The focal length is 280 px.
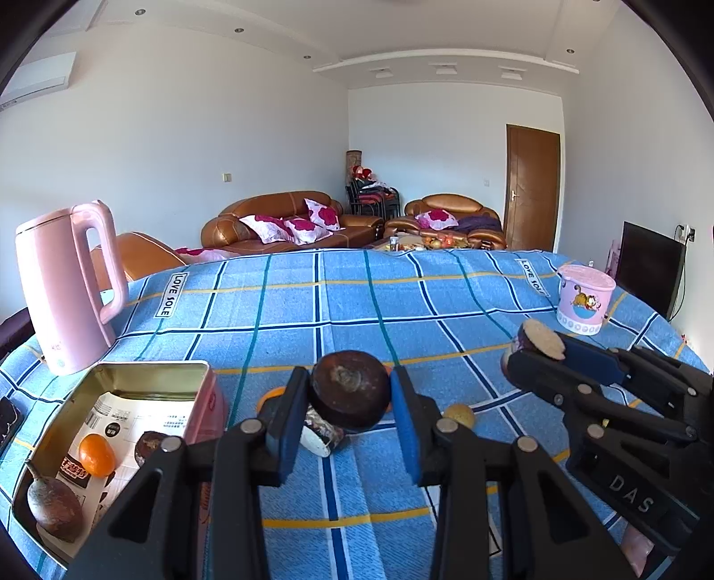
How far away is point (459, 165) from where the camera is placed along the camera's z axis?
11.445ft

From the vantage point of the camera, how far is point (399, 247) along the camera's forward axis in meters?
1.949

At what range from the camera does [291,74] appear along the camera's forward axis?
2579 mm

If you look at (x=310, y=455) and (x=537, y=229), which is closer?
(x=310, y=455)

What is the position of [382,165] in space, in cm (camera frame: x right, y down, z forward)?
(54.3, -227.3, 400.4)

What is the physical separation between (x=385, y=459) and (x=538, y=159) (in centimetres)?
455.1

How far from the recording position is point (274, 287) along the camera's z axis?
1.252ft

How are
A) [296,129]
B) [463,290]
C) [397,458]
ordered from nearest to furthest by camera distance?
[397,458]
[463,290]
[296,129]

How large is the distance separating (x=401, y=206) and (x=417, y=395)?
4308 millimetres

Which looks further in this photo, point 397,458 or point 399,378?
point 397,458

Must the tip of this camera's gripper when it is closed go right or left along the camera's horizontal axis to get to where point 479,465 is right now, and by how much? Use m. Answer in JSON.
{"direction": "right", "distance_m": 0.035}

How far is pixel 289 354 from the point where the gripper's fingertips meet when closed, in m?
0.168

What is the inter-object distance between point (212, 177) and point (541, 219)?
439.9 cm

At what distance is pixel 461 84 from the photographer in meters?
2.912

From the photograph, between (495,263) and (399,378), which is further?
(495,263)

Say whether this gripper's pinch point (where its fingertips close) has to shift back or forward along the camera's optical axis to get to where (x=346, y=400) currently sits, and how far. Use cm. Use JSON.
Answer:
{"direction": "back", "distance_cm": 2.5}

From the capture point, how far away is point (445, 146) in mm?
3468

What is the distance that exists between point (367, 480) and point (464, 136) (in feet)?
14.595

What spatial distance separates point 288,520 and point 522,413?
20.2 centimetres

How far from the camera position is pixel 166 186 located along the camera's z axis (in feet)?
5.932

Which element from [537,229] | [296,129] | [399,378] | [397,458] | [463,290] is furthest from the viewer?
[537,229]

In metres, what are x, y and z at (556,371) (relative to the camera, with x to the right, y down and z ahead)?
(0.094, 0.030, 0.095)

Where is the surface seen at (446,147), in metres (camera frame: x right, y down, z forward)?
(1.486, -2.406, 3.458)

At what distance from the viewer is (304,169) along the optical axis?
3.322 meters

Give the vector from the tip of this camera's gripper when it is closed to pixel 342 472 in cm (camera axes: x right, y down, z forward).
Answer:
(-0.5, 7.9, 3.0)

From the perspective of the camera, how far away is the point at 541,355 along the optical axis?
0.363 ft

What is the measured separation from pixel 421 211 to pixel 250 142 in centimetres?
239.5
